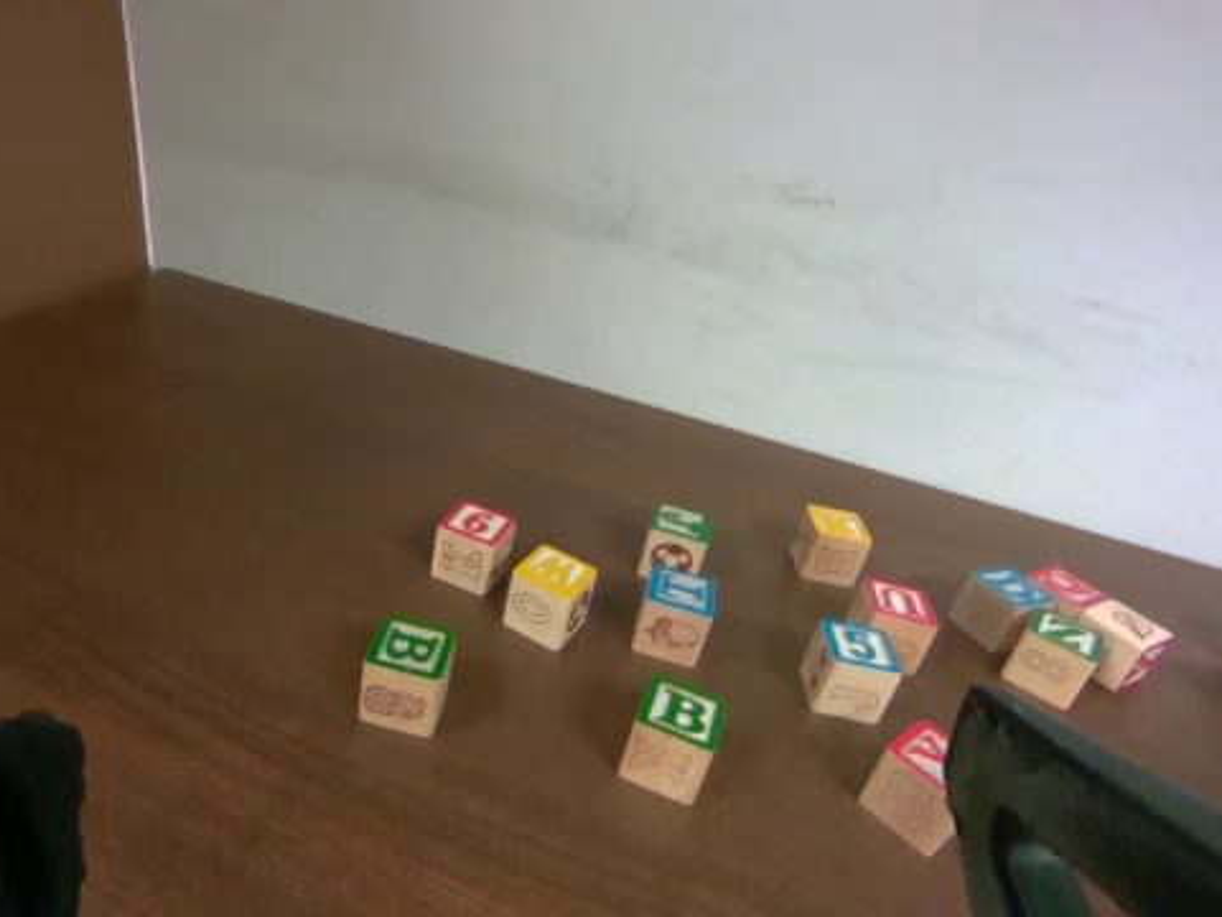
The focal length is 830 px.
**Question:** From the camera's view, which side of the block at (673, 742) should you push, right or left, to slide it toward the wooden cube at (406, 661)? Answer in JSON.
**Answer:** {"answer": "right"}

**Question:** If you guide a person sharing the camera's view toward the wooden cube at (406, 661) by clock directions, with 12 straight ahead, is it closer to 3 o'clock or 9 o'clock? Answer in JSON.
**Answer:** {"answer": "9 o'clock"}

